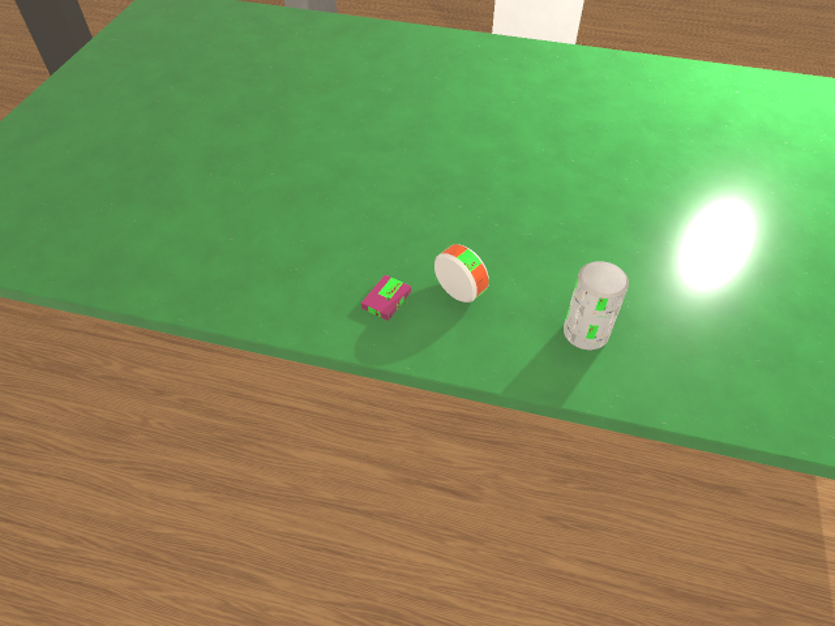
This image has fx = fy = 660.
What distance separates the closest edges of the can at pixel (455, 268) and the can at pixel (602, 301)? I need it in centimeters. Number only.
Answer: 12.0
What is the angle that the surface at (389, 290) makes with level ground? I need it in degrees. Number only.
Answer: 0
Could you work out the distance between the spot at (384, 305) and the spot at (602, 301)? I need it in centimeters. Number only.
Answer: 31.4
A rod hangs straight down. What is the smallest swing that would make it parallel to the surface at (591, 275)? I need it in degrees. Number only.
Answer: 90
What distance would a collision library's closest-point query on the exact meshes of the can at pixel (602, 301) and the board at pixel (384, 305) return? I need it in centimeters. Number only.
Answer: 23.5
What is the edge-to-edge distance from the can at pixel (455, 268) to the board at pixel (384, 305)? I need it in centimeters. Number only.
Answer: 4.1
